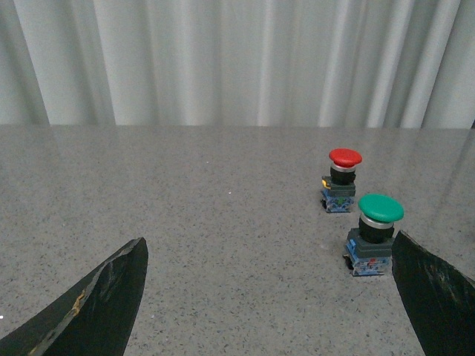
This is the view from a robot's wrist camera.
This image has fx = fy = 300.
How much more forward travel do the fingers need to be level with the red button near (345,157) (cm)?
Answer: 23.7cm
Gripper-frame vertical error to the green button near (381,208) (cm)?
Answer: 8.2cm down
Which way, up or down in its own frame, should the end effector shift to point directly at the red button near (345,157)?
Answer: down
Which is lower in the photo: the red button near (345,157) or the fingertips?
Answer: the fingertips
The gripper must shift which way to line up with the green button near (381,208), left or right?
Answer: right
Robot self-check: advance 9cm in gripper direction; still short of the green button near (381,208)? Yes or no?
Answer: yes
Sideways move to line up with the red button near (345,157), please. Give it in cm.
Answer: 11.8cm to the right
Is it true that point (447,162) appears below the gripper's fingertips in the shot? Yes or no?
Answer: no
